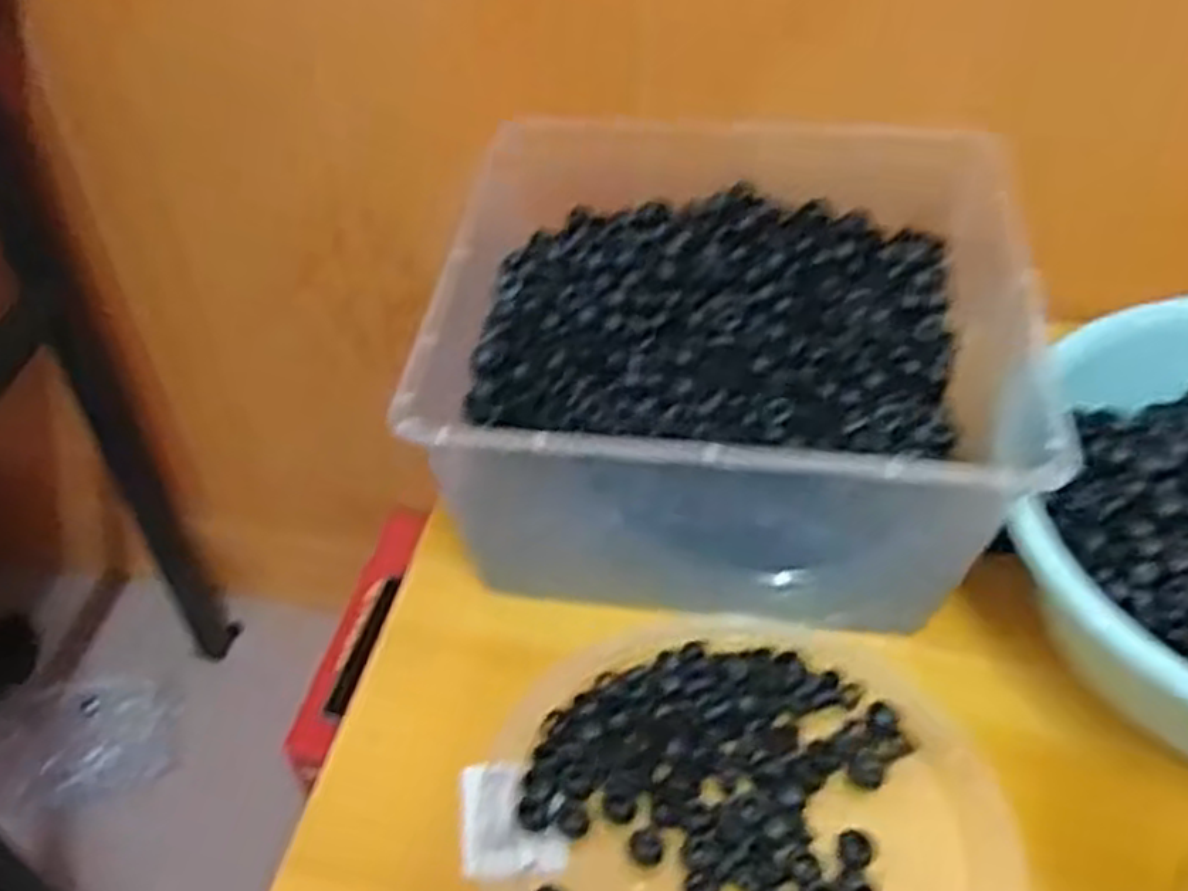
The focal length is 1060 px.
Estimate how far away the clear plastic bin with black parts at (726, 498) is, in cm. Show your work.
Opposite edges: (389, 421), (1067, 421)
Actual span ~ 39.2 cm
Span in pixels = 1067 - 389 = 678 px
Distance from the camera = focal length * actual span / span in pixels = 1060 * 39.2 / 678 = 61.3 cm
